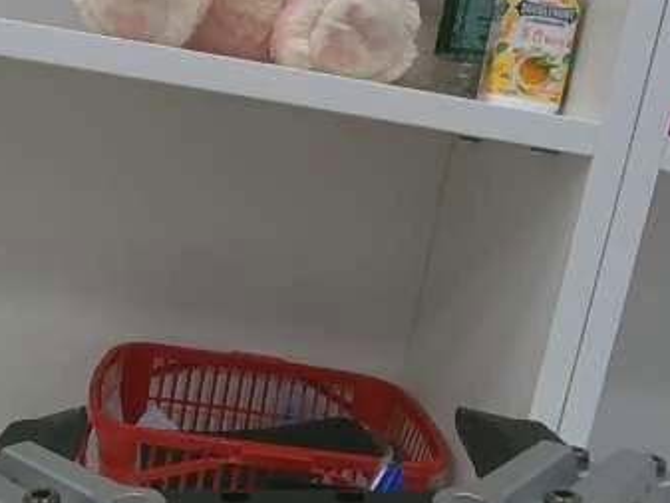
what depth is the spot at pixel [547, 404] at
In m, please.
0.459
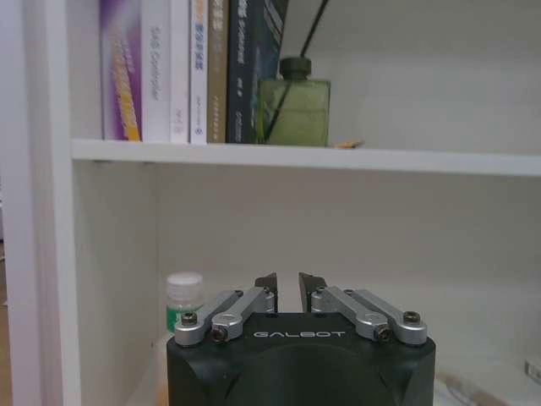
what depth is the spot at pixel [340, 19] at
In m, please.
0.524
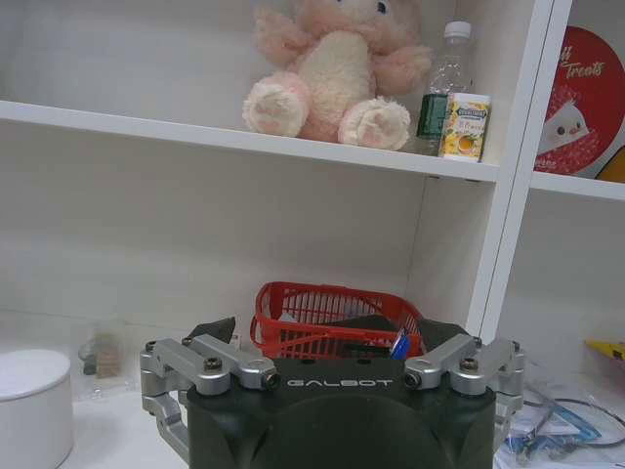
what depth is the spot at pixel [495, 254] at
In m, please.
0.434
